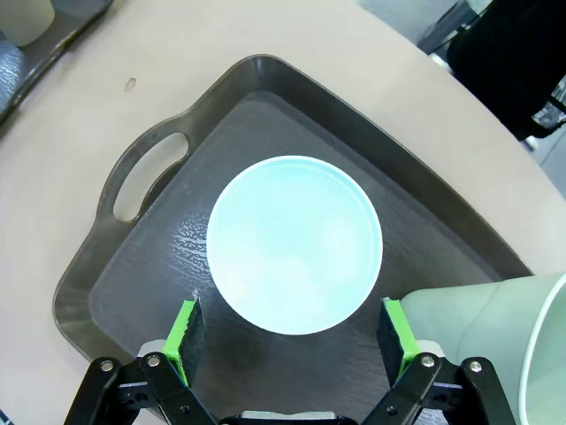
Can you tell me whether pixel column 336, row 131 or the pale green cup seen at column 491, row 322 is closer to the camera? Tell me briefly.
Closer: the pale green cup seen at column 491, row 322
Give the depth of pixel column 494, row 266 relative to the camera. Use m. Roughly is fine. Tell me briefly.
Somewhere near 0.27 metres.
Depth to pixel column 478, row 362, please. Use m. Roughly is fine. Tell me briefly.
0.08 metres from the camera.
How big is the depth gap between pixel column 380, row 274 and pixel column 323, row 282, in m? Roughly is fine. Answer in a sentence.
Depth difference is 0.06 metres.
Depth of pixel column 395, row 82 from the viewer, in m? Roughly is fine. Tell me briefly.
0.30 metres.
